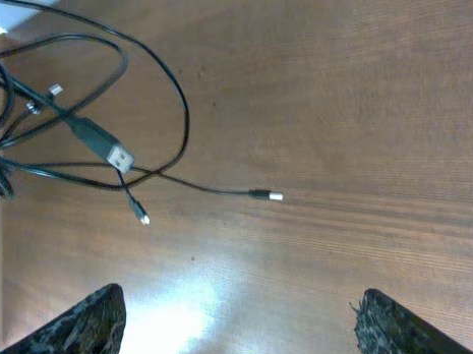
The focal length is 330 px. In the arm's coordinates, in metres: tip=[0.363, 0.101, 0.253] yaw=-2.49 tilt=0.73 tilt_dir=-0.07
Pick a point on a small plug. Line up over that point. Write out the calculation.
Small plug: at (258, 193)
Spot straight below the gripper: (402, 226)
Error right in the picture ≈ -0.160 m
Error up in the picture ≈ 0.030 m
Picture right, in the arm's axes = (cos(yaw), sin(yaw)) = (cos(-2.49), sin(-2.49)) = (-0.795, -0.606)
Picture up, in the arm's axes = (-sin(yaw), cos(yaw)) = (0.606, -0.795)
Move = error right · picture right + error up · picture up = -0.160 · (-0.795, -0.606) + 0.030 · (0.606, -0.795) = (0.145, 0.073) m
Goal = tip + move = (0.363, 0.101) + (0.145, 0.073) = (0.508, 0.174) m
Distance to move = √(0.145² + 0.073²) = 0.162 m
Already lined up (within 0.02 m)? 0.162 ≥ 0.02, so no
